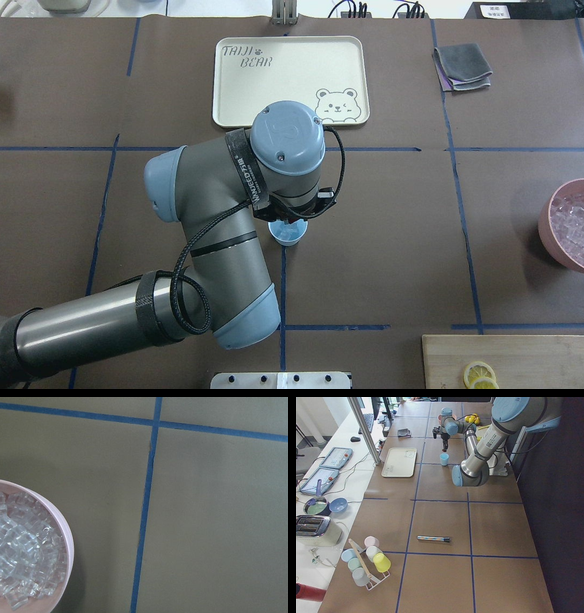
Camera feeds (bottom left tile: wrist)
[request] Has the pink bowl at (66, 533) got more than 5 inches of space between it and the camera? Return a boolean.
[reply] true
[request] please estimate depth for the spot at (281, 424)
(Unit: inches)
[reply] 13.7 inches
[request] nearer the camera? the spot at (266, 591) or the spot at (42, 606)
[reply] the spot at (42, 606)
